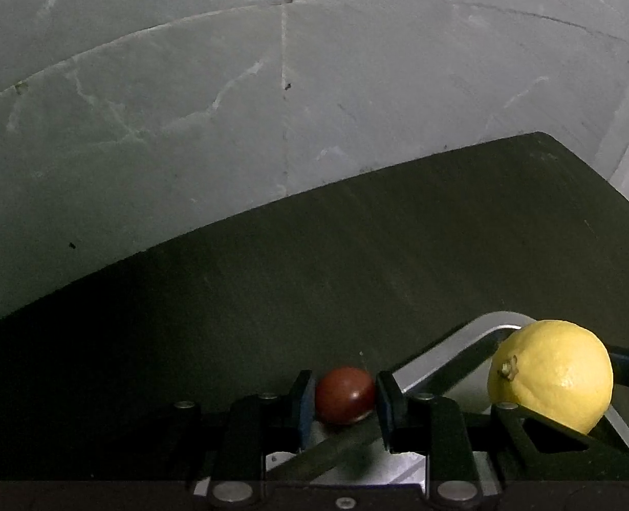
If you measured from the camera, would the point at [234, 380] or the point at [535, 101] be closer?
The point at [234, 380]
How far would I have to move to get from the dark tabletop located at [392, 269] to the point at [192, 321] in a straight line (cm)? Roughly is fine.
Around 12 cm
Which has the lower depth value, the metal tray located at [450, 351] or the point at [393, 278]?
The metal tray located at [450, 351]
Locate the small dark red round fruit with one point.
[344, 394]
